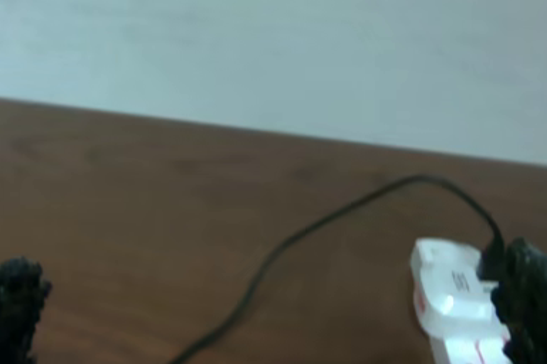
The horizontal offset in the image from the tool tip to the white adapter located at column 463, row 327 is 6 inches right.
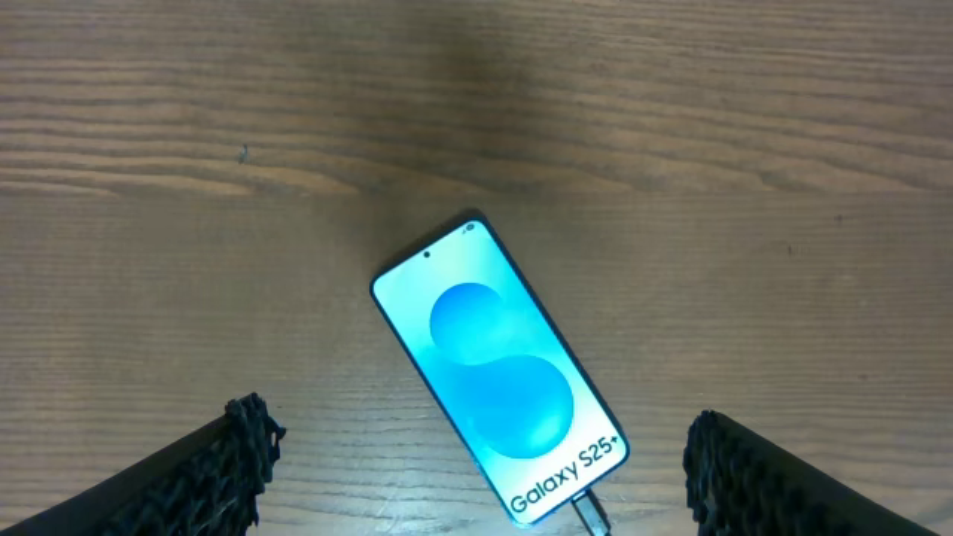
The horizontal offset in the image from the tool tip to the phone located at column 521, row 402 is 1 inch right.
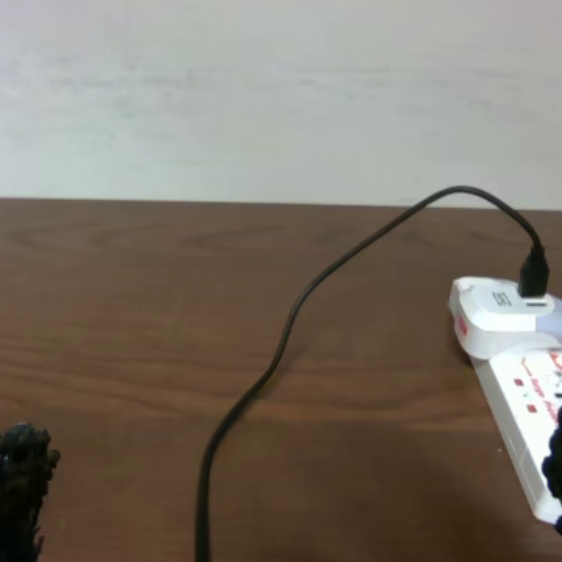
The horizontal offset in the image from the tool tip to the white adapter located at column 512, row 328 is 6 inches right.
